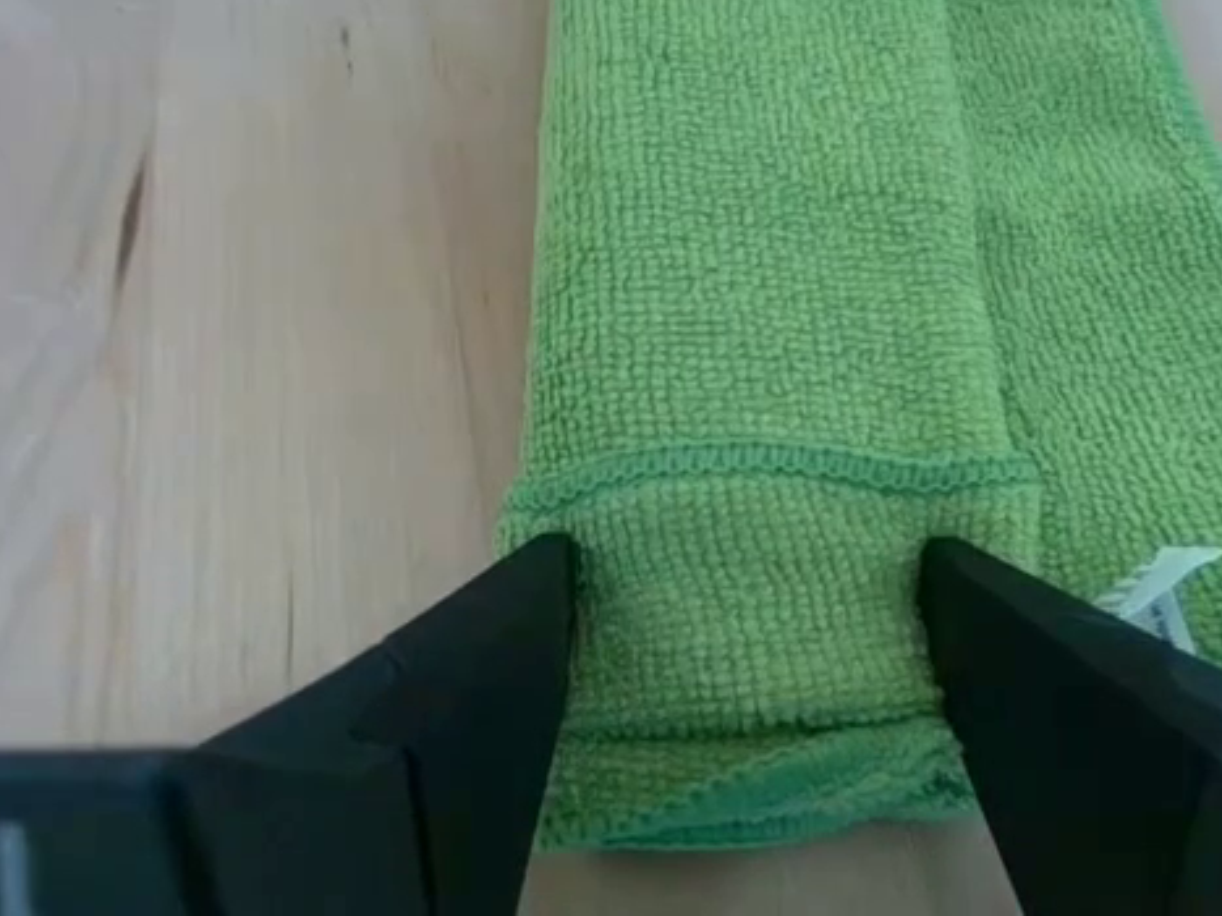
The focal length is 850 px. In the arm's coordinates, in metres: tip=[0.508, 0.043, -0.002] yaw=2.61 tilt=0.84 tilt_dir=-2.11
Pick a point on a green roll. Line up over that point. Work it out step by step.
Green roll: pixel (744, 563)
Spot straight below the gripper: (761, 588)
Error right in the picture ≈ -0.002 m
Error up in the picture ≈ 0.002 m
Picture right, in the arm's axes = (cos(yaw), sin(yaw)) = (cos(2.61), sin(2.61)) = (-0.862, 0.507)
Picture up, in the arm's axes = (-sin(yaw), cos(yaw)) = (-0.507, -0.862)
Move = error right * picture right + error up * picture up = -0.002 * (-0.862, 0.507) + 0.002 * (-0.507, -0.862) = (0.001, -0.003) m
Goal = tip + move = (0.508, 0.043) + (0.001, -0.003) = (0.509, 0.040) m
Length of the move = sqrt(0.001^2 + (-0.003)^2) = 0.003 m
Lined up already (within 0.02 m)? 0.003 < 0.02, so yes
